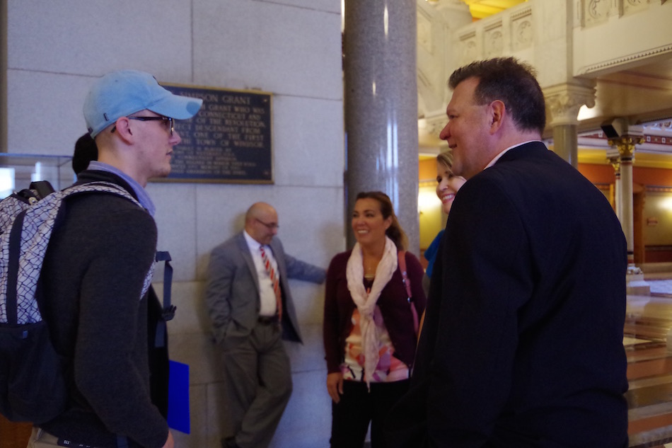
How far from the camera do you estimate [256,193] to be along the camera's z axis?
4.27 m

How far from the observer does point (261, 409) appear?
13.2ft

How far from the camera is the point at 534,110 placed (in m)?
1.61

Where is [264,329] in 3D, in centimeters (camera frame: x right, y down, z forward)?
(-49, 72, 414)

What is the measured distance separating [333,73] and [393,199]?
1087mm

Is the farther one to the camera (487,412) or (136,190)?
(136,190)

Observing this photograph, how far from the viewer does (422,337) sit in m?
1.58

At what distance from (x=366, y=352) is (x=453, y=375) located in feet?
6.49

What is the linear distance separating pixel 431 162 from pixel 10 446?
20807mm

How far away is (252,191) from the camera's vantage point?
4.26 meters

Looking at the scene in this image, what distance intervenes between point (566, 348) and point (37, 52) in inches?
138

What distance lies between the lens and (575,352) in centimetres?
140

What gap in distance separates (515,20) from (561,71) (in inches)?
79.5

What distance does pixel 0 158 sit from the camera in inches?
121

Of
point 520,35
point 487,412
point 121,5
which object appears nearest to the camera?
point 487,412

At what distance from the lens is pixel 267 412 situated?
4066 millimetres

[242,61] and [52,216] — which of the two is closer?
[52,216]

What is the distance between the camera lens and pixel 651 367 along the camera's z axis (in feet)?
15.0

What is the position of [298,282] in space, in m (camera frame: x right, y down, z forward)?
(-0.28, 0.43, 4.45)

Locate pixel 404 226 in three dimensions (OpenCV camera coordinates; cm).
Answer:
(55, 2, 489)

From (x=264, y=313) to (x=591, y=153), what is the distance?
69.8 ft

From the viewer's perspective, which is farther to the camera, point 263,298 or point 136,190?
point 263,298

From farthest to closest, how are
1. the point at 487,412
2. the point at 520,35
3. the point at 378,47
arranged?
the point at 520,35
the point at 378,47
the point at 487,412
